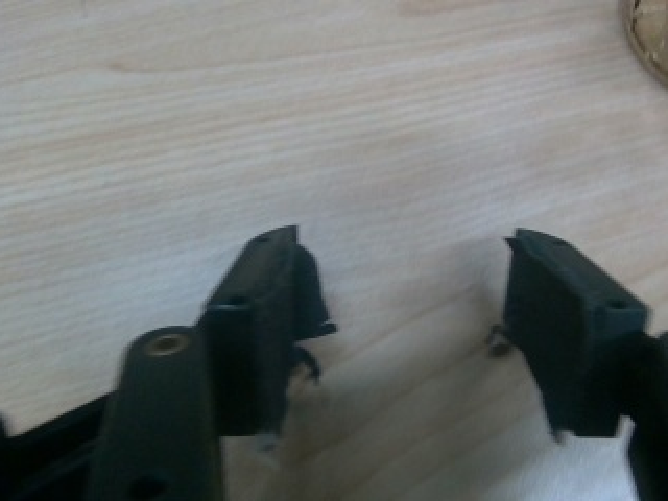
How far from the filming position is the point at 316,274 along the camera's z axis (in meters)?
0.108

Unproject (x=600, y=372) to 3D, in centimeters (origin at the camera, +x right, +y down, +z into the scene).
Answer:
(4.0, 1.8, 6.6)

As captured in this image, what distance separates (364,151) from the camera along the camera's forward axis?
12.3cm

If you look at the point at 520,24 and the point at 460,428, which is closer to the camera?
the point at 460,428

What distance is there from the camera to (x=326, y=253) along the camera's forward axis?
113 mm

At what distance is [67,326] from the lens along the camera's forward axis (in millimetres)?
108

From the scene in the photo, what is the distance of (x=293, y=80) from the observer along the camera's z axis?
13.3 centimetres

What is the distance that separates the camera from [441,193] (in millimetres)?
118

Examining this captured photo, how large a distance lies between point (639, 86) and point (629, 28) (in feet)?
0.068

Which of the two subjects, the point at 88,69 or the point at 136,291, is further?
the point at 88,69

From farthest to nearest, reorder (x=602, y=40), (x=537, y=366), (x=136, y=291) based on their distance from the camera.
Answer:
(x=602, y=40) > (x=136, y=291) > (x=537, y=366)

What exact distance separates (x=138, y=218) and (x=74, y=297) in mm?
24

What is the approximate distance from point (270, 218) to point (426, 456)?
67 millimetres

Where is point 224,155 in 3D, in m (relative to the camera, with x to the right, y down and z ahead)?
(-0.029, -0.026, 0.124)

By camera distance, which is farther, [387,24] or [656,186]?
[387,24]

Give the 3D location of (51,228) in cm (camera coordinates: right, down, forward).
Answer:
(-7.1, -0.6, 11.8)

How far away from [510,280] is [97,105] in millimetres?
121

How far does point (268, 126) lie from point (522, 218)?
0.240 feet

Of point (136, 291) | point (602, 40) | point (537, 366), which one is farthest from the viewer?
point (602, 40)

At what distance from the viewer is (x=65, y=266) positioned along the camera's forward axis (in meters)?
0.114

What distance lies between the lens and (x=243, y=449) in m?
0.097

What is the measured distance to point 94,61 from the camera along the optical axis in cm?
13.8

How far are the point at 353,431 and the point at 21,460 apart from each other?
0.195 ft
